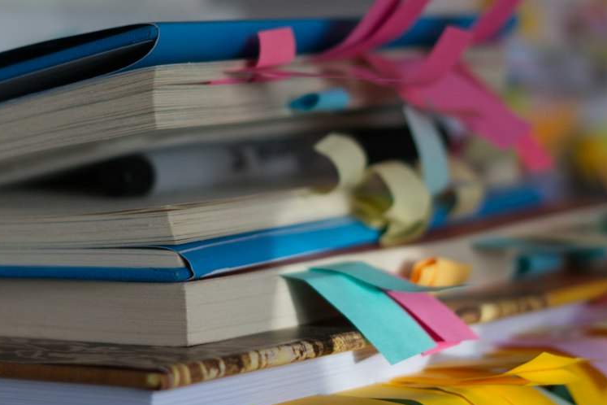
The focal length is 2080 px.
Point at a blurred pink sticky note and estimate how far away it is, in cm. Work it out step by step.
Location: (435, 318)
Edges: (389, 293), (477, 337)
Span in pixels = sqrt((477 - 389)**2 + (337 - 293)**2) = 98 px
Real span ~ 2.1 cm
Depth = focal length * real span / span in pixels = 2080 * 2.1 / 98 = 44.6 cm
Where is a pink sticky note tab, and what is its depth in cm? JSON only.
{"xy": [606, 359], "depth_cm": 47.2}
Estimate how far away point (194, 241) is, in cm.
43.4
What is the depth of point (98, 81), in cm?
44.1
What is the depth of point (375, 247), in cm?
48.2
